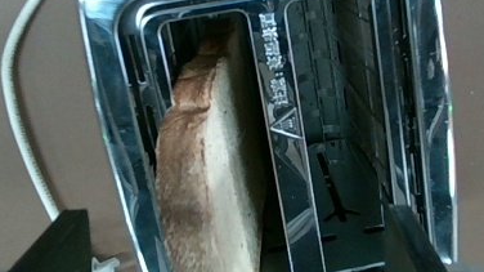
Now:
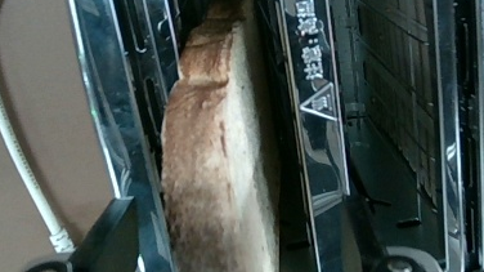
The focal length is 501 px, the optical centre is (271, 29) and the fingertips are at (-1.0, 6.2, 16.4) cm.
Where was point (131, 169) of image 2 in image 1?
[134, 179]
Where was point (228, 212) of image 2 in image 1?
[206, 208]
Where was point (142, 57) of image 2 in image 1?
[142, 88]
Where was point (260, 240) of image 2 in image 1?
[239, 238]
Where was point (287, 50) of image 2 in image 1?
[259, 82]
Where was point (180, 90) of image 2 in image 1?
[172, 114]
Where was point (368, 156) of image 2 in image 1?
[345, 172]
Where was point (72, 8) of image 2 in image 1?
[87, 50]
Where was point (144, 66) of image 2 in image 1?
[144, 95]
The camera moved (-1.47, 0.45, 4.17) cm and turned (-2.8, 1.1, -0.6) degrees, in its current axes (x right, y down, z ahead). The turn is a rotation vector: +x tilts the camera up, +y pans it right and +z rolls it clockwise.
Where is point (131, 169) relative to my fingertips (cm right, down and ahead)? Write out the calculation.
Match in image 1: (134, 179)
Lens distortion: small
Corrected for the turn = (134, 179) rotated by (2.8, -1.1, 0.6) degrees = (124, 152)
Parallax in y = 152 - 169 = -17 px
Pixels from centre = 152 - 29 = 123 px
Depth = (focal length · move down - pixels from centre · move ahead) / parallax = (501 · 0.45 - 123 · 4.17) / (-17) = (225.45 - 512.91) / (-17) = -287.46 / (-17) = 16.9 cm
Right of the camera = (x - centre x) · depth / focal length = (131 - 271) · 16.9 / 501 = -4.7 cm
Down from the camera = (y - centre y) · depth / focal length = (169 - 29) · 16.9 / 501 = 4.7 cm
From the fingertips = (right, down, depth) - fingertips = (-4.7, 4.7, 16.9) - (-1.0, 6.2, 16.4) = (-3.7, -1.5, 0.5) cm
Would closing now pinch that exact spot? maybe
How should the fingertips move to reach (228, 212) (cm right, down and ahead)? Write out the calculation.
Match in image 1: (206, 208)
Lens distortion: small
Corrected for the turn = (206, 208) rotated by (2.8, -1.1, 0.6) degrees = (196, 181)
Parallax in x = 196 - 228 = -32 px
Pixels from centre = 196 - 271 = -75 px
Depth = (focal length · move right - pixels from centre · move ahead) / parallax = (501 · (-1.47) - (-75) · 4.17) / (-32) = (-736.47 - (-312.75)) / (-32) = -423.72 / (-32) = 13.2 cm
Right of the camera = (x - centre x) · depth / focal length = (228 - 271) · 13.2 / 501 = -1.1 cm
Down from the camera = (y - centre y) · depth / focal length = (212 - 29) · 13.2 / 501 = 4.8 cm
From the fingertips = (right, down, depth) - fingertips = (-1.1, 4.8, 13.2) - (-1.0, 6.2, 16.4) = (-0.1, -1.4, -3.2) cm
Would closing now pinch that exact spot? maybe
